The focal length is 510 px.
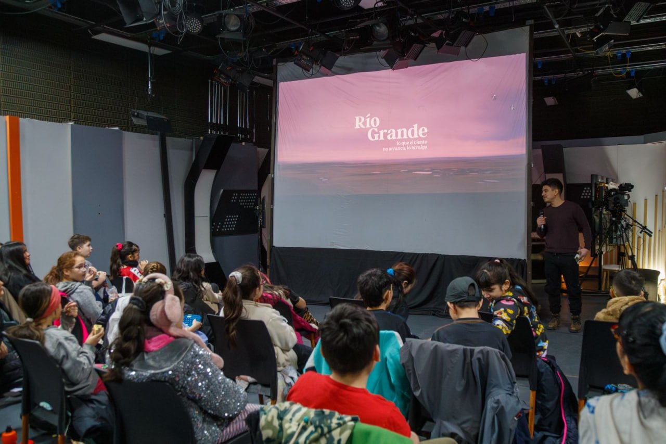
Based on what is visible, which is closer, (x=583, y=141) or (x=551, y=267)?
(x=551, y=267)

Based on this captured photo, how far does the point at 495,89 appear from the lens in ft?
19.8

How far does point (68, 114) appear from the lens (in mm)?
6859

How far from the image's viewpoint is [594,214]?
697 cm

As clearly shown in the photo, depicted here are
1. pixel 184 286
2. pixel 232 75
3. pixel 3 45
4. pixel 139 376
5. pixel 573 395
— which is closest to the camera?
pixel 139 376

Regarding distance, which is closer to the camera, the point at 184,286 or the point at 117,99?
the point at 184,286

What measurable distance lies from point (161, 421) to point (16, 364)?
2225 millimetres

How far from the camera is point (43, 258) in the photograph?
6059mm

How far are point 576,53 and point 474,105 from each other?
2.90 metres

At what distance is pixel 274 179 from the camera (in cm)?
752

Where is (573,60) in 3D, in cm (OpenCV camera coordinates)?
(386, -259, 816)

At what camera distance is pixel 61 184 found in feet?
20.6

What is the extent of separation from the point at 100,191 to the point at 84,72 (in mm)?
1732

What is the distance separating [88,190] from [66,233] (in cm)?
64

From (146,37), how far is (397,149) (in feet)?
13.1

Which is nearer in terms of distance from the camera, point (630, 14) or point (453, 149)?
point (630, 14)

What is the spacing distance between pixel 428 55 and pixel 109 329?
515 cm

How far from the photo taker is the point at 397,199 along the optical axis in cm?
666

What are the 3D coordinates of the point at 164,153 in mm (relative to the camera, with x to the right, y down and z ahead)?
(-2489, -1016, 7531)

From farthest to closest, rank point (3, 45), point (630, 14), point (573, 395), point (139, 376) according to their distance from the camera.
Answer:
point (3, 45)
point (630, 14)
point (573, 395)
point (139, 376)

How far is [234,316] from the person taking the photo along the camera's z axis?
2.86 meters

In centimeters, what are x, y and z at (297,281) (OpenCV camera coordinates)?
(-51, 86, 734)

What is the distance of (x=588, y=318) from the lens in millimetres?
6035
